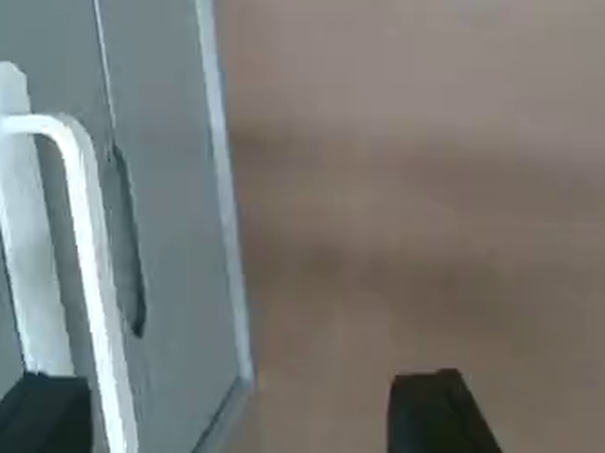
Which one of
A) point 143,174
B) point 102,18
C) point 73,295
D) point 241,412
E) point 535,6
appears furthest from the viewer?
point 241,412

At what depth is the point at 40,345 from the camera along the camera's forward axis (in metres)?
0.289

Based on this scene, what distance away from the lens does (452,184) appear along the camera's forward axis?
497mm

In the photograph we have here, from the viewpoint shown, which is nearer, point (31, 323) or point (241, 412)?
point (31, 323)

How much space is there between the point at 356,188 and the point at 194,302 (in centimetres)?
14.3

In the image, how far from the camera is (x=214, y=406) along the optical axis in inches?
19.76

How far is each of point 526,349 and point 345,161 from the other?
19.0 centimetres

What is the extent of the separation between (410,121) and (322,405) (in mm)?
237

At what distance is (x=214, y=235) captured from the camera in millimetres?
507

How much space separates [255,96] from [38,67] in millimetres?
231

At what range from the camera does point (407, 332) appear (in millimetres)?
536

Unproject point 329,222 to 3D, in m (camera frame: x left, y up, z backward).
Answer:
(-0.020, 0.003, -0.523)

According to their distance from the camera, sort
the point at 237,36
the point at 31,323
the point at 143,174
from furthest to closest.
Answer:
1. the point at 237,36
2. the point at 143,174
3. the point at 31,323

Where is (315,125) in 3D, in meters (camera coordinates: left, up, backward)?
(-0.009, 0.074, -0.504)

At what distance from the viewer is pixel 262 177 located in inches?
20.59

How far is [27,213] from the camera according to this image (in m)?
0.277

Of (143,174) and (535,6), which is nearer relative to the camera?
(143,174)

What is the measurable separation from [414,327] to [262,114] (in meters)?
0.195

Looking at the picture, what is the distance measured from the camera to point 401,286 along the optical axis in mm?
526

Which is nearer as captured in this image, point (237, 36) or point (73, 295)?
point (73, 295)

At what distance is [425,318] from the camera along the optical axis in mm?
530

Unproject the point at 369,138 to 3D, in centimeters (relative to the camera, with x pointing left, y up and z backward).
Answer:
(-4.8, 6.4, -49.9)

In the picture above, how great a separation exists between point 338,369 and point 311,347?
27mm
